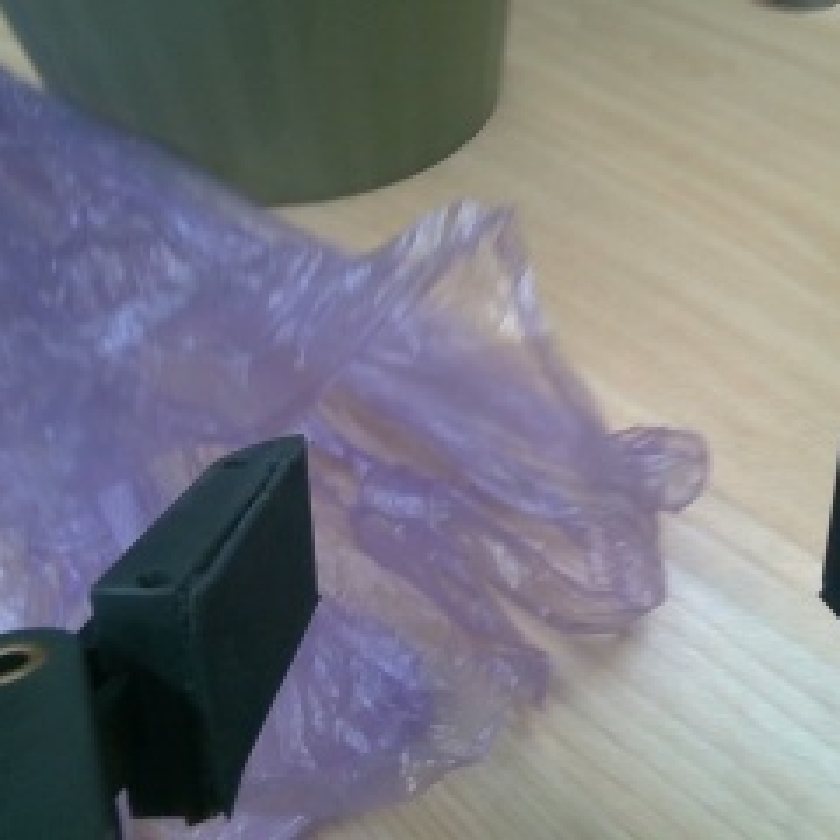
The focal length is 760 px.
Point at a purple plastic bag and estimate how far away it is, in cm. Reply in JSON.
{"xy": [54, 323], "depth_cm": 21.1}
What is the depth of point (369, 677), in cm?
15.3
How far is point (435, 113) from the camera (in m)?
0.252
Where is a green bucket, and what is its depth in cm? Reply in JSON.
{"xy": [316, 96], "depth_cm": 22.4}
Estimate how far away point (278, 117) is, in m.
0.226
